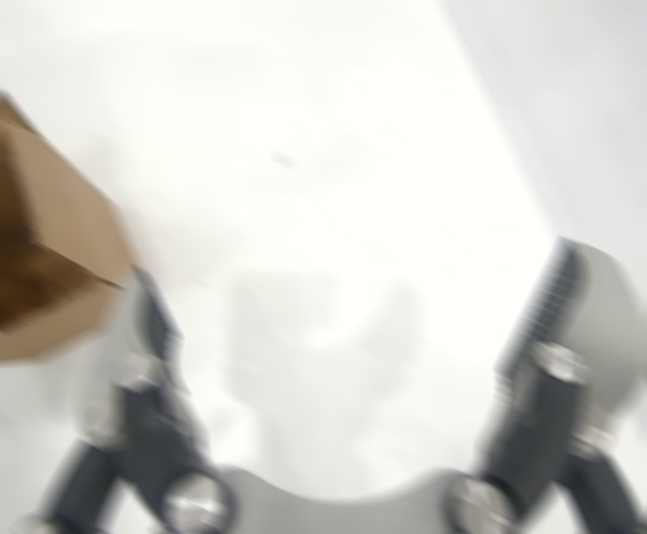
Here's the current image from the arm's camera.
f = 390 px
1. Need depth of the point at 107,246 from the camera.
216 millimetres
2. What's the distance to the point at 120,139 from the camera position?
273 millimetres
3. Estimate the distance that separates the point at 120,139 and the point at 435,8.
290 millimetres
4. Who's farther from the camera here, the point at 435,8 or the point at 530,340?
The point at 435,8
